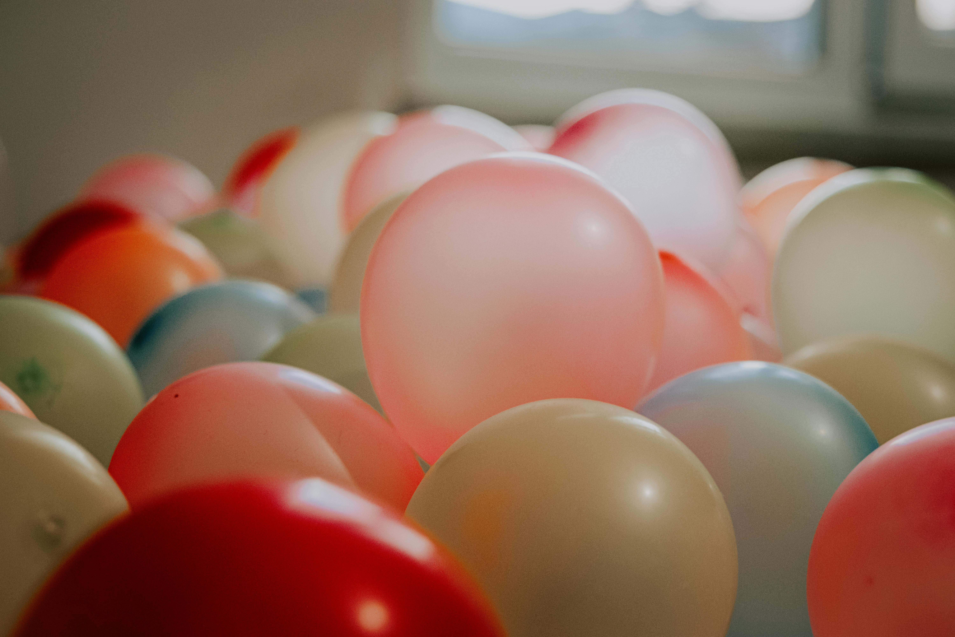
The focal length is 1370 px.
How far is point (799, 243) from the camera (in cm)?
145.5
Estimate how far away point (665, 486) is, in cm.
98.1
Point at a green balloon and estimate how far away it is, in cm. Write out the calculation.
Pixel: (328, 353)
Edge pixels: (288, 332), (384, 413)
Apparent size = √((384 − 288)² + (413 − 332)²) = 126 px
True size ≈ 11.7 cm
Depth = focal length × true size ÷ apparent size = 1370 × 11.7 ÷ 126 = 127.2 cm
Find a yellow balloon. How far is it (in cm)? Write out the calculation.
Pixel: (359, 256)
Edge pixels: (333, 311), (403, 192)
Apparent size = √((403 − 333)² + (311 − 192)²) = 138 px
True size ≈ 14.5 cm
Depth = focal length × true size ÷ apparent size = 1370 × 14.5 ÷ 138 = 143.9 cm
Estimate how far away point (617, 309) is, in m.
1.143
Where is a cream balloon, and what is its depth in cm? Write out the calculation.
Pixel: (314, 195)
Edge pixels: (291, 279), (348, 113)
Apparent size = √((348 − 291)² + (279 − 113)²) = 176 px
True size ≈ 23.7 cm
Depth = focal length × true size ÷ apparent size = 1370 × 23.7 ÷ 176 = 184.5 cm
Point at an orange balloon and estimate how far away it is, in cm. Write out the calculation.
Pixel: (127, 274)
Edge pixels: (41, 295), (211, 257)
Apparent size = √((211 − 41)² + (295 − 257)²) = 174 px
True size ≈ 20.1 cm
Depth = focal length × true size ÷ apparent size = 1370 × 20.1 ÷ 174 = 158.3 cm
